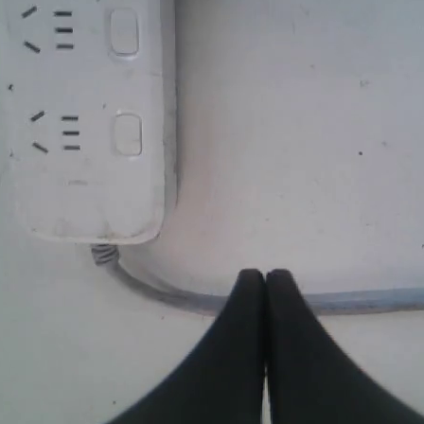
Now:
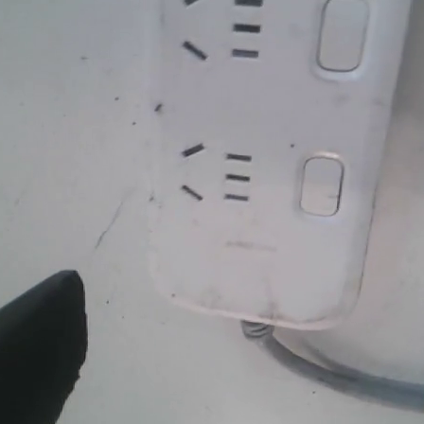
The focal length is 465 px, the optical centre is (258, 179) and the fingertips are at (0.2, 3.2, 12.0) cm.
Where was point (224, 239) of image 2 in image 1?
[66, 180]
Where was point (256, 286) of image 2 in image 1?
[93, 213]
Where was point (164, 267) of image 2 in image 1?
[25, 207]
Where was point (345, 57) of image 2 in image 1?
[128, 45]
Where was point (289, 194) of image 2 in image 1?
[107, 141]
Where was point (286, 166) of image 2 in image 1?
[102, 121]
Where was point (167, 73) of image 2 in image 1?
[14, 63]
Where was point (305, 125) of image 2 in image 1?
[110, 91]
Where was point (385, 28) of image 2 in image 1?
[149, 27]
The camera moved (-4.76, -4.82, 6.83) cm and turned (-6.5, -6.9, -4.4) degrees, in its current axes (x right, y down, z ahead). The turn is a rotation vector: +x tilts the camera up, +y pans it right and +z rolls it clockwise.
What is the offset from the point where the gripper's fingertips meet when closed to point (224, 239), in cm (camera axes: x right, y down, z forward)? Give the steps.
Same point in image 1: (66, 180)
Lens distortion: small
Corrected for the turn = (66, 180) rotated by (6.5, 6.9, 4.4) degrees = (130, 116)
Parallax in y = 116 - 239 = -123 px
Pixels from centre = 116 - 179 = -63 px
Depth = (focal length * move down - pixels from centre * move ahead) / parallax = (465 * (-4.82) - (-63) * 6.83) / (-123) = (-2241.3 - (-430.29)) / (-123) = -1811.01 / (-123) = 14.7 cm
Right of the camera = (x - centre x) * depth / focal length = (224 - 258) * 14.7 / 465 = -1.1 cm
Down from the camera = (y - centre y) * depth / focal length = (239 - 179) * 14.7 / 465 = 1.9 cm
Offset = (right, down, depth) - fingertips = (-1.1, 1.9, 14.7) - (0.2, 3.2, 12.0) = (-1.3, -1.3, 2.7) cm
If I closed now, would that point be between the fingertips? no
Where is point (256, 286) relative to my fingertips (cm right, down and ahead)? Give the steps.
Same point in image 1: (93, 213)
Lens distortion: small
Corrected for the turn = (93, 213) rotated by (6.5, 6.9, 4.4) degrees = (154, 150)
Parallax in y = 150 - 286 = -136 px
Pixels from centre = 150 - 179 = -29 px
Depth = (focal length * move down - pixels from centre * move ahead) / parallax = (465 * (-4.82) - (-29) * 6.83) / (-136) = (-2241.3 - (-198.07)) / (-136) = -2043.23 / (-136) = 15.0 cm
Right of the camera = (x - centre x) * depth / focal length = (256 - 258) * 15.0 / 465 = -0.1 cm
Down from the camera = (y - centre y) * depth / focal length = (286 - 179) * 15.0 / 465 = 3.5 cm
Offset = (right, down, depth) - fingertips = (-0.1, 3.5, 15.0) - (0.2, 3.2, 12.0) = (-0.3, 0.3, 3.0) cm
If I closed now, would that point be between the fingertips? no
